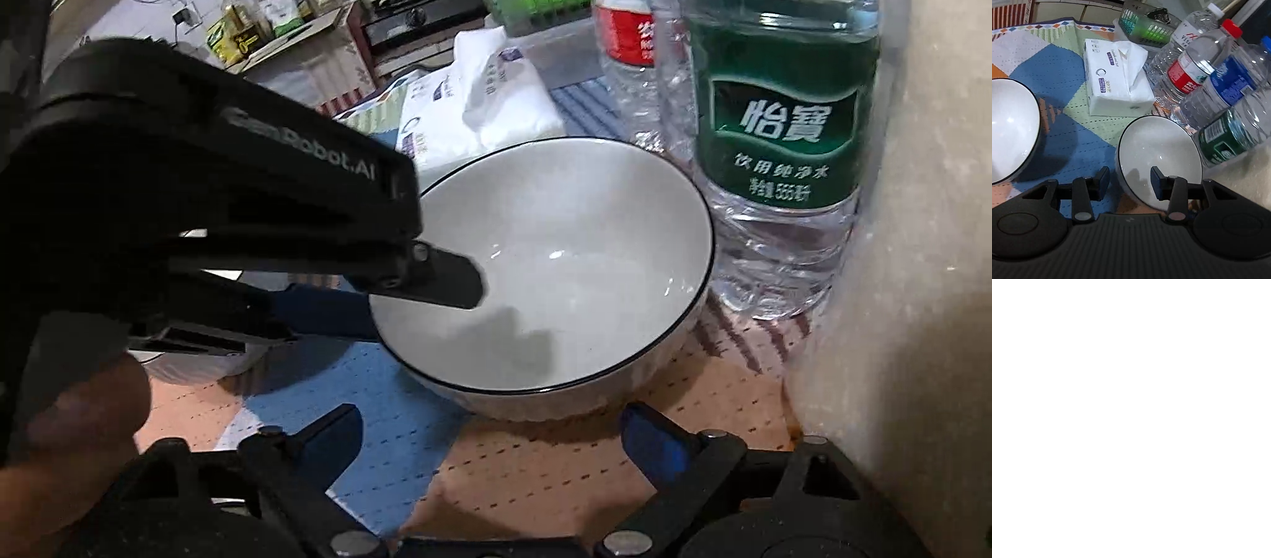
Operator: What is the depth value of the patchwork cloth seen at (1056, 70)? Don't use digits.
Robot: Two hundred thirty-six millimetres.
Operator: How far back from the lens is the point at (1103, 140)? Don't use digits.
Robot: Two hundred twenty-five millimetres.
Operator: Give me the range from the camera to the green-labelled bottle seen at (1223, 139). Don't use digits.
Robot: One hundred seventy-nine millimetres.
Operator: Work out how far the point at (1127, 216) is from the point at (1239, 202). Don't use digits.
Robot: Fifty-seven millimetres.
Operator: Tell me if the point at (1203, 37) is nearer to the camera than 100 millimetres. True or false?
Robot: False.
